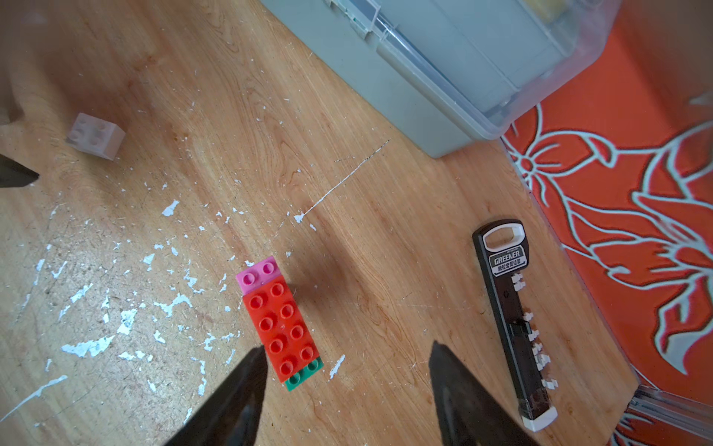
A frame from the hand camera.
1. Suppose the robot spins its wrist half a turn around the camera's viewing axis. Would the loose white square brick near 95,136 then appear left or right of the toy building blocks near 281,327?
[A] right [B] left
[A] right
2. With a dark bar growing down from the image's top, would the toy building blocks near 281,327 stay uncovered longer than the loose white square brick near 95,136?
[A] yes [B] no
[A] yes
3. Turning the picture a quarter turn clockwise, is the toy building blocks near 281,327 then above or below the loose white square brick near 95,136?
[A] above [B] below
[B] below
